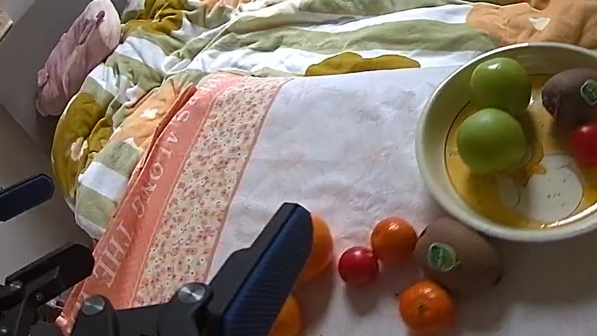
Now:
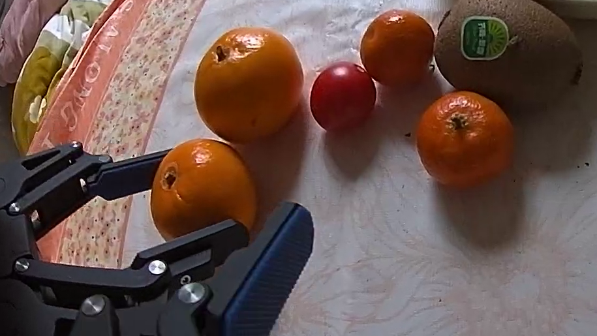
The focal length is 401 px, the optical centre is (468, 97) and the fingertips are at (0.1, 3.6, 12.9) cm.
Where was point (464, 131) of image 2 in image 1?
[423, 311]
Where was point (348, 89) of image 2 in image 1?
[361, 265]
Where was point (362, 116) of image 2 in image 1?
[369, 280]
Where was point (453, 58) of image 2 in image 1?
[423, 262]
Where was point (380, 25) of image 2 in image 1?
[383, 229]
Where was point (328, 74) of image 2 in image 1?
[349, 253]
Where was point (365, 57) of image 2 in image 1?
[373, 245]
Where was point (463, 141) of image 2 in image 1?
[422, 316]
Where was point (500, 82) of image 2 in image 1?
[449, 281]
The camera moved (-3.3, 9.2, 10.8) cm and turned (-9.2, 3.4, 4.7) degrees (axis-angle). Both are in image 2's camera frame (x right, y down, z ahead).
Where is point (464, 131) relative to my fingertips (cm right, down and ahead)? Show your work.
Match in image 1: (423, 311)
Lens distortion: too large to triangulate
Estimated depth ≈ 14.6 cm
Right of the camera = (x - centre x) · depth / focal length = (464 - 468) · 14.6 / 401 = -0.1 cm
Down from the camera = (y - centre y) · depth / focal length = (131 - 97) · 14.6 / 401 = 1.2 cm
From the fingertips = (right, down, depth) - fingertips = (-0.1, 1.2, 14.6) - (0.1, 3.6, 12.9) = (-0.2, -2.4, 1.7) cm
Between the fingers? no
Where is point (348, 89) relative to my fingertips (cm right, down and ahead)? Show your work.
Match in image 1: (361, 265)
Lens distortion: too large to triangulate
Estimated depth ≈ 17.4 cm
Right of the camera ≈ -5.4 cm
Down from the camera ≈ -0.4 cm
From the fingertips = (right, down, depth) - fingertips = (-5.4, -0.4, 17.4) - (0.1, 3.6, 12.9) = (-5.5, -4.0, 4.5) cm
Between the fingers? no
